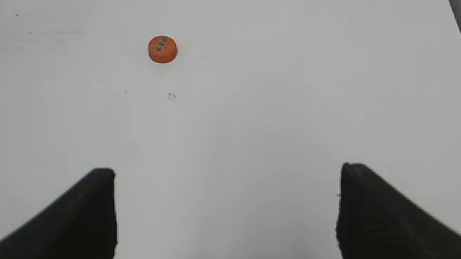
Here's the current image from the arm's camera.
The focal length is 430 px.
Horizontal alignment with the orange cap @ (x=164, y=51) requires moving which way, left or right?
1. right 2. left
2. left
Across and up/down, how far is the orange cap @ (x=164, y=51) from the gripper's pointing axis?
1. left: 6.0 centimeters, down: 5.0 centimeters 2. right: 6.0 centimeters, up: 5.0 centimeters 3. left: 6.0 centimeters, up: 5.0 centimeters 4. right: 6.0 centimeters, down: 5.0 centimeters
1. left: 6.0 centimeters, down: 5.0 centimeters
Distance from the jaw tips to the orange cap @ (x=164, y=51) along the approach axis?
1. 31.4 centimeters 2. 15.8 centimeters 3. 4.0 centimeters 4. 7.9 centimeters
1. 31.4 centimeters
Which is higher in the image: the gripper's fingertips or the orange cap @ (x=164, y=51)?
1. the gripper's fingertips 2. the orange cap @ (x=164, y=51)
2. the orange cap @ (x=164, y=51)
